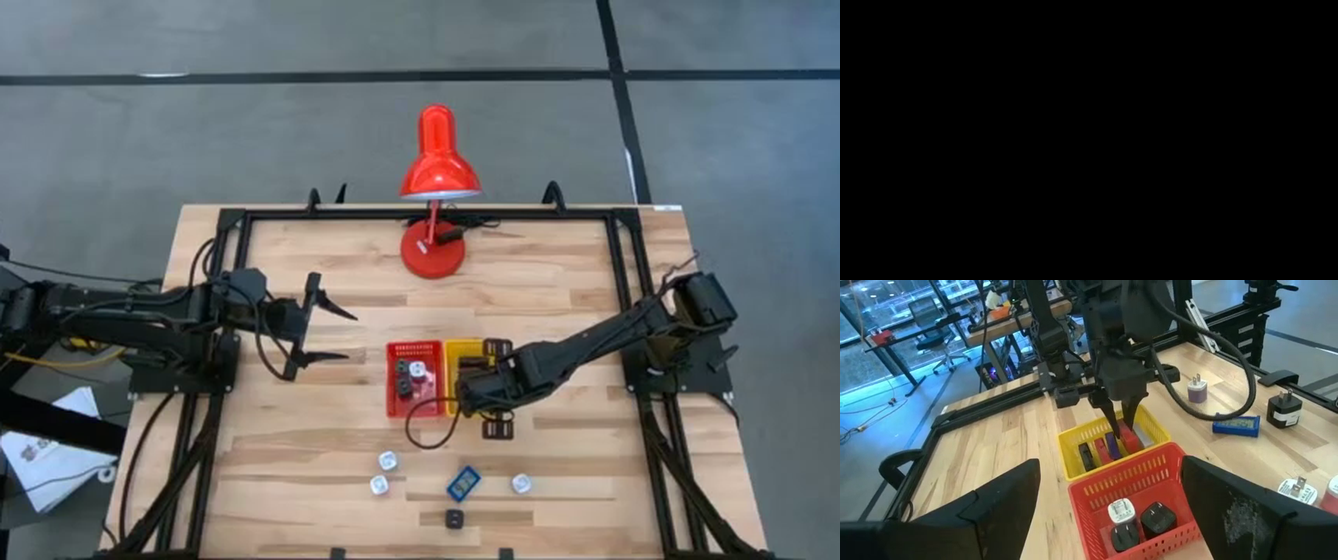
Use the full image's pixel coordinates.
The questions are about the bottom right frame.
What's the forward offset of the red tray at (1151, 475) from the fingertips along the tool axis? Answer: 7.9 in.
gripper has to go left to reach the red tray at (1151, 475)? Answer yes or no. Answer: No.
